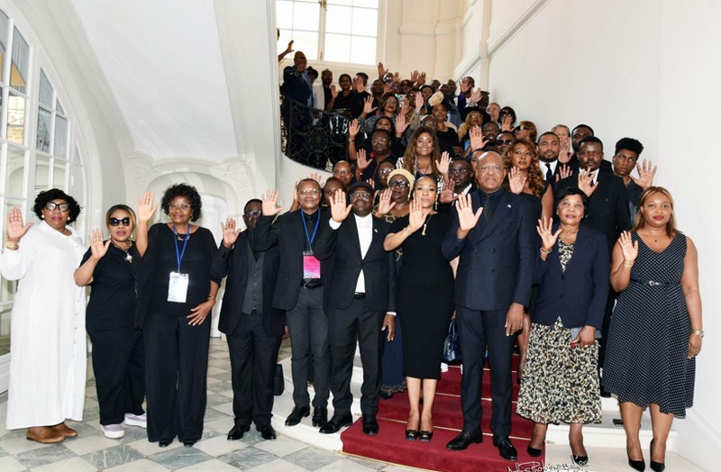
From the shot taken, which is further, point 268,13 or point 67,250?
point 268,13

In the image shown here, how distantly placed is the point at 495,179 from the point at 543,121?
16.8 feet

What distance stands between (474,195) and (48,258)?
2910mm

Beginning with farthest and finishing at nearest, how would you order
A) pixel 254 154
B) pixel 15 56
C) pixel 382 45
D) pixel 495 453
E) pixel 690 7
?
pixel 382 45, pixel 254 154, pixel 15 56, pixel 690 7, pixel 495 453

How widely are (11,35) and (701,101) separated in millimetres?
5713

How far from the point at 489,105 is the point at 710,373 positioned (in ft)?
18.8

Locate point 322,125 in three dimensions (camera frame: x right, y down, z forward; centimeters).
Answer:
(-54, -156, 839)

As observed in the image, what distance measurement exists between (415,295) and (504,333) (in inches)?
23.5

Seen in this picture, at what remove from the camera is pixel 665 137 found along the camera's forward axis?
463cm

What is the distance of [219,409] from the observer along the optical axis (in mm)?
5008

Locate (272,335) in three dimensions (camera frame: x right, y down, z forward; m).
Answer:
(-0.61, 0.69, 4.10)

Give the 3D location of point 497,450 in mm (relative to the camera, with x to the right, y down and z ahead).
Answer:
(864, 1351, 3734)

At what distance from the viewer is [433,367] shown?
3.82 meters

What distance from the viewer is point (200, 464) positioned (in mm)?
3811

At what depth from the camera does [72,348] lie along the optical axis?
14.0 feet

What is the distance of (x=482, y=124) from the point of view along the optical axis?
24.4ft

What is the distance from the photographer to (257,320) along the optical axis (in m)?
4.07

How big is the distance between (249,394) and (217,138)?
3763 mm

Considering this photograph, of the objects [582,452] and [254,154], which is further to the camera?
[254,154]

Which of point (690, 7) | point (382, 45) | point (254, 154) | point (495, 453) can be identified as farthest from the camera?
point (382, 45)

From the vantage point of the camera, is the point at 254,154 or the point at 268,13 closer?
the point at 268,13

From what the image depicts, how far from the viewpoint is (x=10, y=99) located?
5352 mm

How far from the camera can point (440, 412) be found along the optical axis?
4332 millimetres
